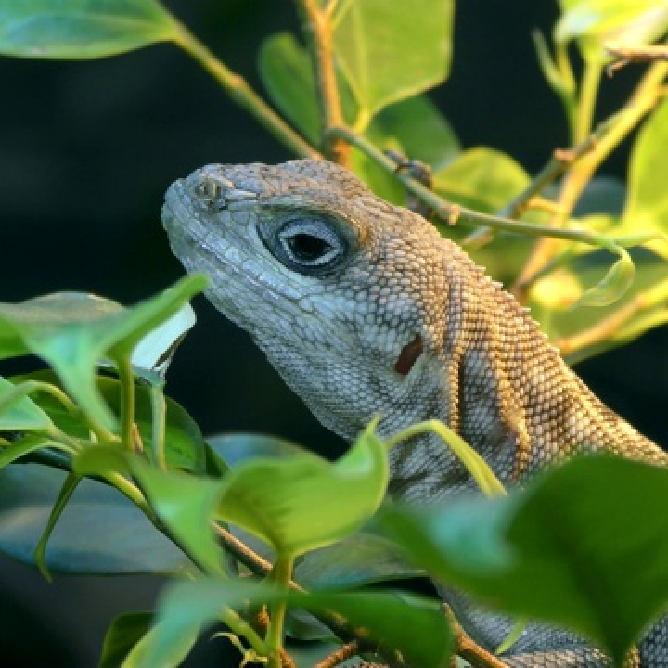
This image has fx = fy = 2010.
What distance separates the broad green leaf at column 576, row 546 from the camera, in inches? 7in from the camera.
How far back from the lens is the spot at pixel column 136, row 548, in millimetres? The camera is 237mm from the spot at pixel column 136, row 548.
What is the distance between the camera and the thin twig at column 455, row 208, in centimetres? Looks like 25cm.
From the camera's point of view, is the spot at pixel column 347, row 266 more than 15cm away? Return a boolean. True
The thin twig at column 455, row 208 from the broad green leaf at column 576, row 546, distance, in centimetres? ~8cm
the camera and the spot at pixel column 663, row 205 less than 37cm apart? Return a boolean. True
